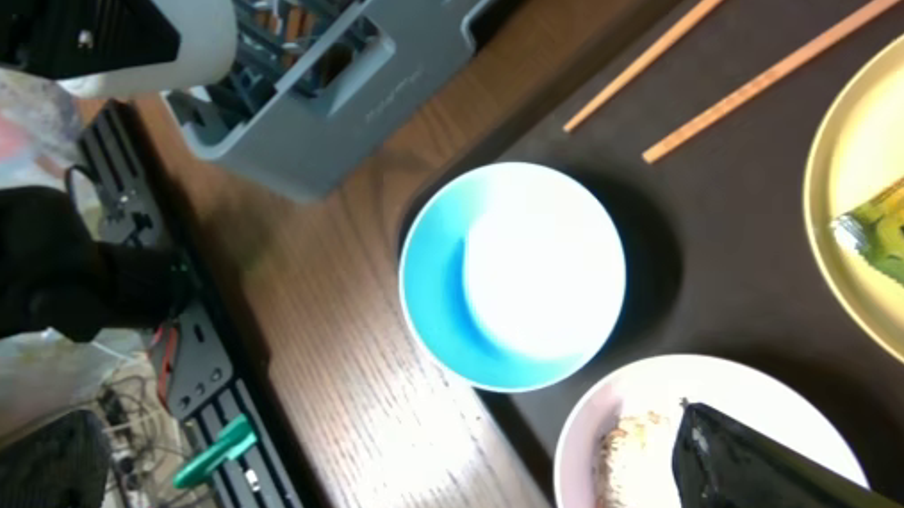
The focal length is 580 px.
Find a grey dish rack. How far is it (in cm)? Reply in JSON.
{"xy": [337, 97], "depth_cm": 35.4}
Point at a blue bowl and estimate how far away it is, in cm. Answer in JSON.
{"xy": [512, 261], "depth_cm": 34.1}
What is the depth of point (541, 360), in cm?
31.5
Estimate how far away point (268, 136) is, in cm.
34.7
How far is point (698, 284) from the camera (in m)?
0.30
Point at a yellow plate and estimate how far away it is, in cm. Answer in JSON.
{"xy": [888, 123], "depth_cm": 26.7}
